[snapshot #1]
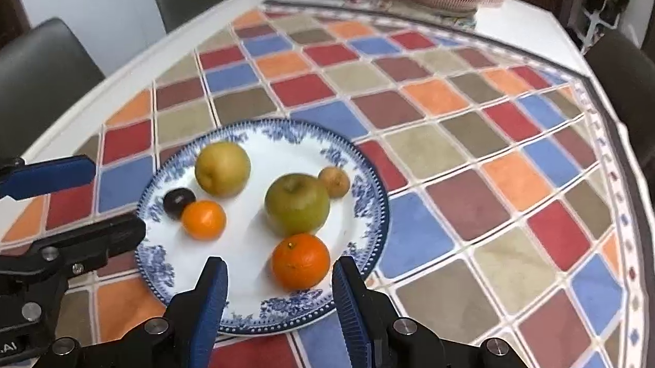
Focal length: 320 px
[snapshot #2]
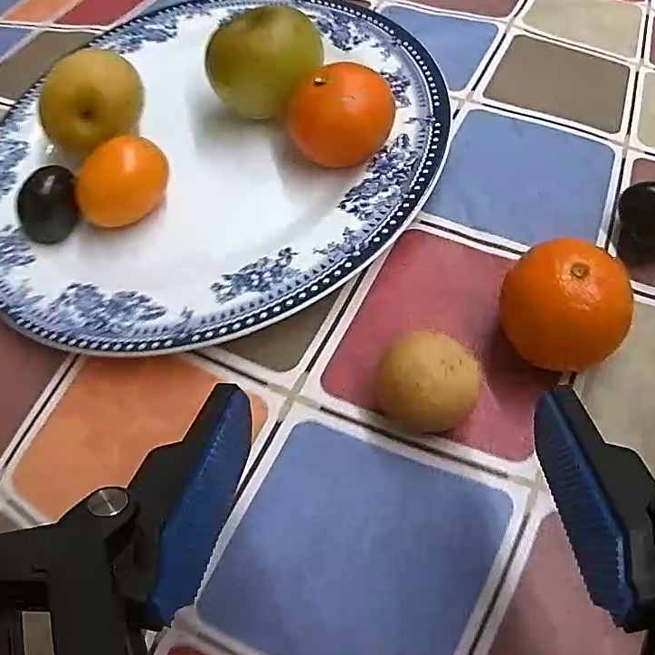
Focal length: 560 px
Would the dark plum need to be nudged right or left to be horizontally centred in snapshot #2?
left

